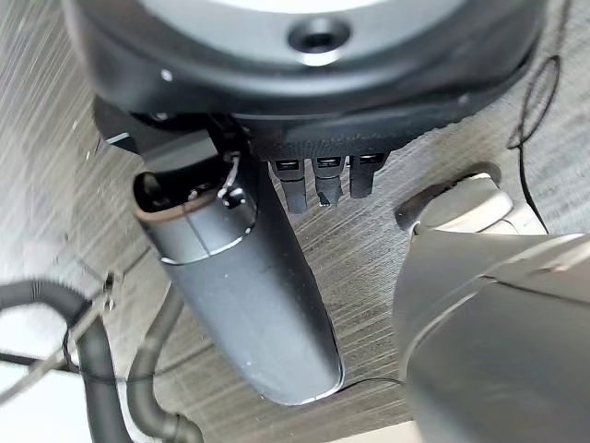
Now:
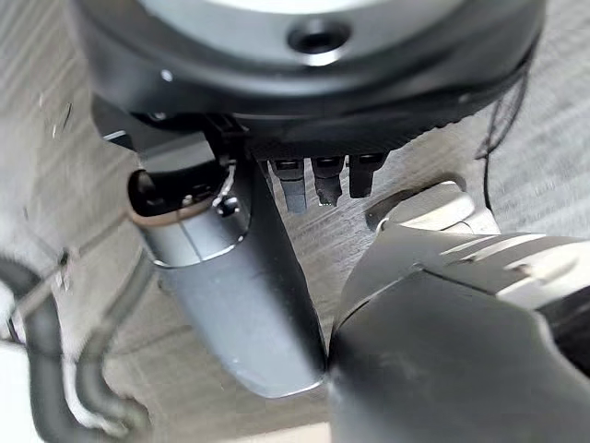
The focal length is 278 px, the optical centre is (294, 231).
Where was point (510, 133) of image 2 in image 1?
[546, 116]
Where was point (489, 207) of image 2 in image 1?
[529, 195]
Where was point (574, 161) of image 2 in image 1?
out of view
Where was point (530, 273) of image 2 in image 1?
out of view
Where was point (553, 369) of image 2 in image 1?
out of view
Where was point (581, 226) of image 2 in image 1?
out of view
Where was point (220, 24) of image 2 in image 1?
on the gripper
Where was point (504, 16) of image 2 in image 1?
on the gripper
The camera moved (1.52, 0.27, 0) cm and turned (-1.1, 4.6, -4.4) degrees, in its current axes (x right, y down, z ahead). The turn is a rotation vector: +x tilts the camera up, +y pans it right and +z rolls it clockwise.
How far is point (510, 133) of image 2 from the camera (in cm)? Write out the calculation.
Match in image 1: (546, 116)
Lens distortion: small
Without the rotation = (546, 116) rotated by (1.1, -4.6, 4.4) degrees = (517, 135)
Parallax in x = 517 - 510 = 7 px, too small to triangulate
Depth ≈ 53.9 cm
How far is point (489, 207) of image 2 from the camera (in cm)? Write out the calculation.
Match in image 1: (529, 195)
Lens distortion: small
Without the rotation = (529, 195) rotated by (1.1, -4.6, 4.4) degrees = (496, 208)
Parallax in x = 496 - 489 = 7 px, too small to triangulate
Depth ≈ 56.6 cm
